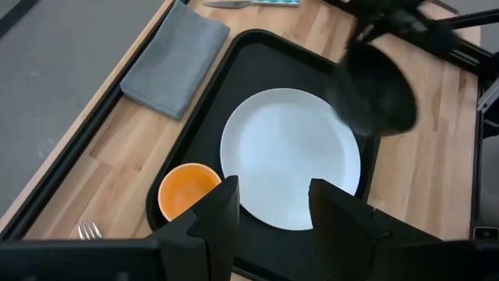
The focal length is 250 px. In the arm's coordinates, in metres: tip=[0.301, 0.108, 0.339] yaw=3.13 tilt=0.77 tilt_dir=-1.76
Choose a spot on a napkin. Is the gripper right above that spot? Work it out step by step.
Napkin: pixel (161, 80)
Spot straight below the gripper: (224, 234)
Error right in the image ~ -0.129 m
Error up in the image ~ 0.264 m
Image right, in the arm's axes = (cos(yaw), sin(yaw)) = (cos(3.13), sin(3.13)) = (-1.000, 0.012)
Image up, in the arm's axes = (-sin(yaw), cos(yaw)) = (-0.012, -1.000)
Move = error right * image right + error up * image up = -0.129 * (-1.000, 0.012) + 0.264 * (-0.012, -1.000) = (0.126, -0.266) m
Goal = tip + move = (0.301, 0.108) + (0.126, -0.266) = (0.427, -0.158) m
Distance to move = sqrt(0.126**2 + (-0.266)**2) = 0.294 m
Lined up (within 0.02 m)? 0.294 >= 0.02, so no
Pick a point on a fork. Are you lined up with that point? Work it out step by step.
Fork: pixel (89, 232)
Spot straight below the gripper: (224, 234)
Error right in the image ~ -0.204 m
Error up in the image ~ -0.001 m
Image right, in the arm's axes = (cos(yaw), sin(yaw)) = (cos(3.13), sin(3.13)) = (-1.000, 0.012)
Image up, in the arm's axes = (-sin(yaw), cos(yaw)) = (-0.012, -1.000)
Move = error right * image right + error up * image up = -0.204 * (-1.000, 0.012) + (-0.001) * (-0.012, -1.000) = (0.204, -0.001) m
Goal = tip + move = (0.301, 0.108) + (0.204, -0.001) = (0.505, 0.107) m
Distance to move = sqrt(0.204**2 + (-0.001)**2) = 0.204 m
Lined up (within 0.02 m)? 0.204 >= 0.02, so no
